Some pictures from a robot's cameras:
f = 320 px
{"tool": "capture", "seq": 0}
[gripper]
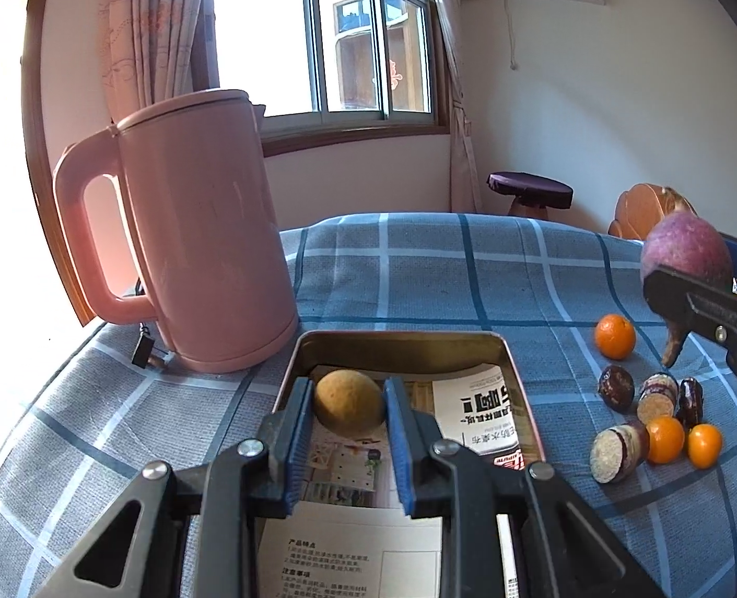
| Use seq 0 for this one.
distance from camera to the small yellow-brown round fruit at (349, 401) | 10.4 cm |
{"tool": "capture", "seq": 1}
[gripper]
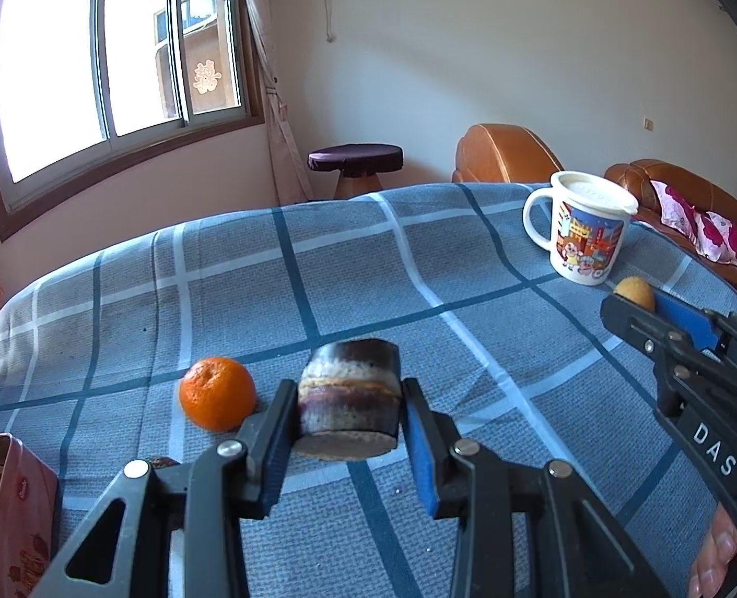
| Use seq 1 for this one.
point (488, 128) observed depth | 116.9 cm |
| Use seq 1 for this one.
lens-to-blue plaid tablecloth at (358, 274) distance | 28.5 cm |
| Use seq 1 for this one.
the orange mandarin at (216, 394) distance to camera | 15.5 cm |
